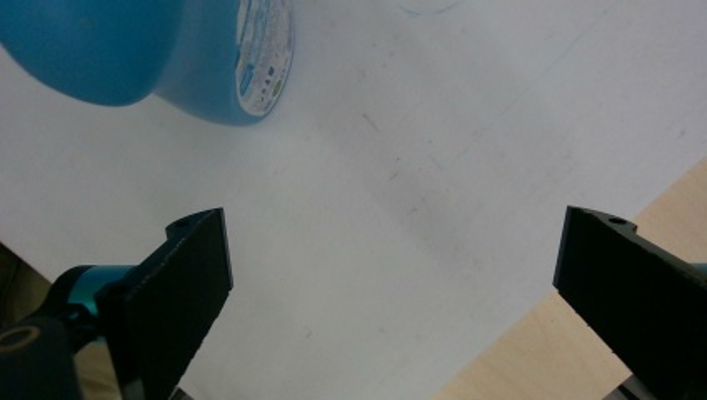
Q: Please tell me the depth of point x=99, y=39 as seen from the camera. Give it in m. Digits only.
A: 0.080
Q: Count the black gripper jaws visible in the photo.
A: There are two black gripper jaws.
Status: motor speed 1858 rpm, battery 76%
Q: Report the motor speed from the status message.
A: 1858 rpm
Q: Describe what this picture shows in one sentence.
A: A blue container with a label sits at the top left of a scuffed white surface, with black gripper jaws at the lower left and right and light wood showing at the lower right.
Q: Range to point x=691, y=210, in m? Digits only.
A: 0.255
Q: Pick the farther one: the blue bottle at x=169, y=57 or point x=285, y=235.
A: point x=285, y=235
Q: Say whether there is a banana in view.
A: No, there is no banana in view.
